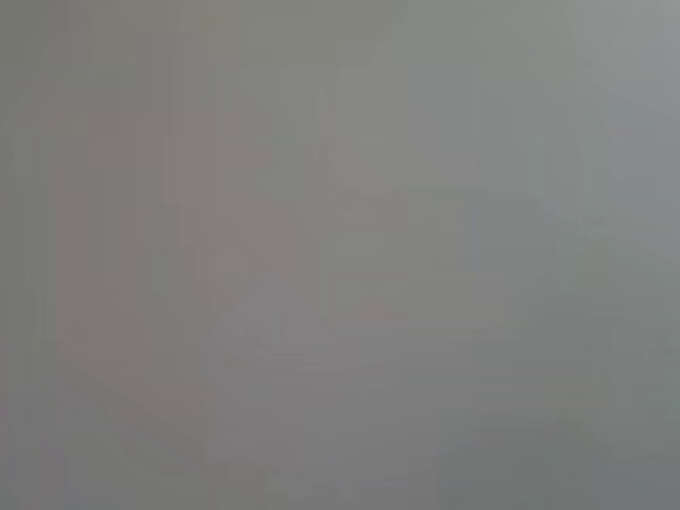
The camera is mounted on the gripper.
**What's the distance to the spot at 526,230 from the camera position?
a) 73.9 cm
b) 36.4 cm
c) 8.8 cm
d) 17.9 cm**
b) 36.4 cm

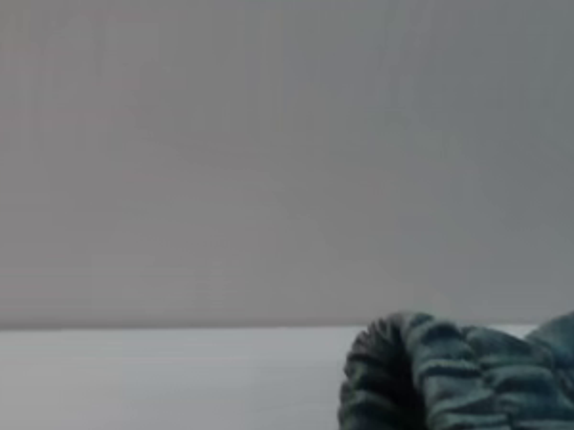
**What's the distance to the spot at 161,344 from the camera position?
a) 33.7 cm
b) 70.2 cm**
a) 33.7 cm

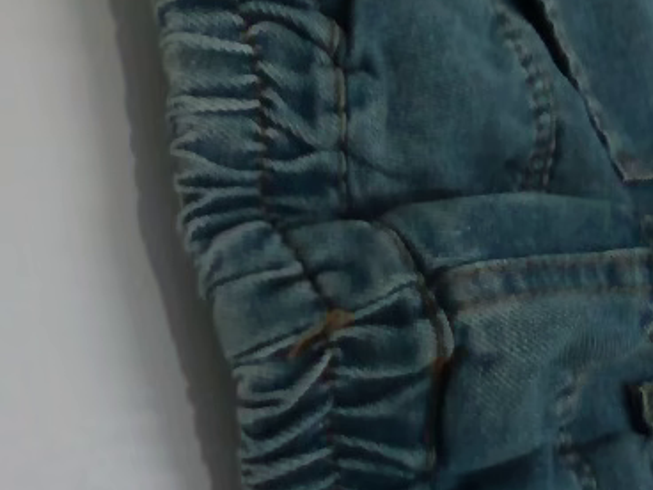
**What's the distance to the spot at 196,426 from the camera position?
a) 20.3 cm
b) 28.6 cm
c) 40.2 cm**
a) 20.3 cm

